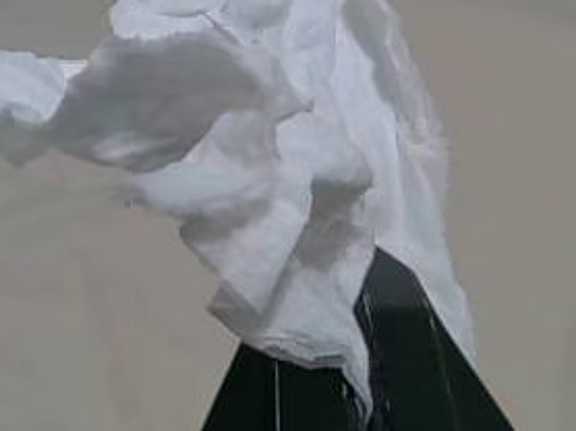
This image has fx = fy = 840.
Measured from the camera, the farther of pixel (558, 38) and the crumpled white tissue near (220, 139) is pixel (558, 38).
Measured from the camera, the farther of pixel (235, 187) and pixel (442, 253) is pixel (442, 253).
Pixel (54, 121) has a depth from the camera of 7 cm.
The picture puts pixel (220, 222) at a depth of 8 cm.
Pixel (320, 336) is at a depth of 8 cm.
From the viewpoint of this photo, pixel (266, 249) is 8 cm away.
